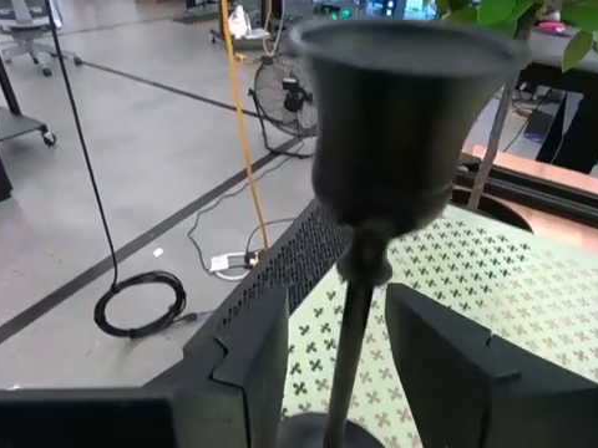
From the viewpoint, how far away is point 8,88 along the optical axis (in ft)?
7.837

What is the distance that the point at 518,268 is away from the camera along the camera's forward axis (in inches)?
11.12

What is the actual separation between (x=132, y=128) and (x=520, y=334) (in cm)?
282.5

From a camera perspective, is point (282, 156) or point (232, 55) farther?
point (282, 156)

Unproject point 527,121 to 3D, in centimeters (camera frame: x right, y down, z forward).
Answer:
(177.3, -79.7, 312.6)

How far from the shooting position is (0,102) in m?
2.547

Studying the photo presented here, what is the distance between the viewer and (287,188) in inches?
85.96

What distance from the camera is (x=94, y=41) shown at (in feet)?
13.863

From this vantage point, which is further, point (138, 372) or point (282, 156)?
point (282, 156)

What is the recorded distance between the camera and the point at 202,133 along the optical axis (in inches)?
104.79

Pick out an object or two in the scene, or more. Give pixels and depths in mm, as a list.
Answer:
- stem (349, 336): 92 mm

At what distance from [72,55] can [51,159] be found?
6.776 feet

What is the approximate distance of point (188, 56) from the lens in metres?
3.958

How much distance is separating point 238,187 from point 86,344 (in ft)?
3.587

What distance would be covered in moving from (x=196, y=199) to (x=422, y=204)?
206.0cm

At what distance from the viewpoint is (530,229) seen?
39.2 cm

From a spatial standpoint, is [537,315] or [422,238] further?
[422,238]

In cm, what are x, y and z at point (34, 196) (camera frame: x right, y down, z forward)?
(-133.5, -14.1, 201.0)
